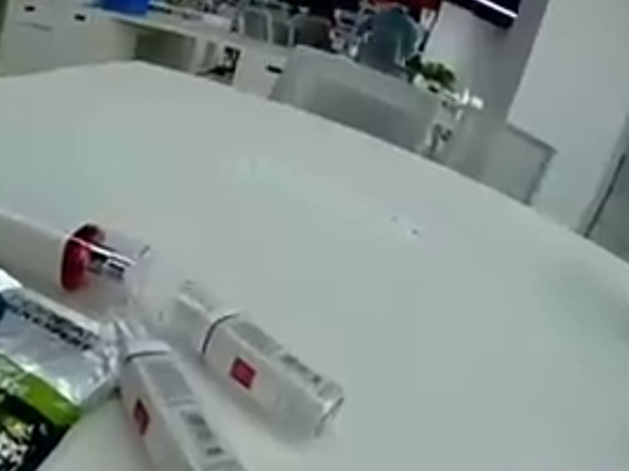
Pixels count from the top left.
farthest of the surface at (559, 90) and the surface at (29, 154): the surface at (559, 90)
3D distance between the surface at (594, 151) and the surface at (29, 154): 9.2 feet
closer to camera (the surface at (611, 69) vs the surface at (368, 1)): the surface at (611, 69)
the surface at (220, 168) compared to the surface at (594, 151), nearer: the surface at (220, 168)
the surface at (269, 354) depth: 0.9 feet
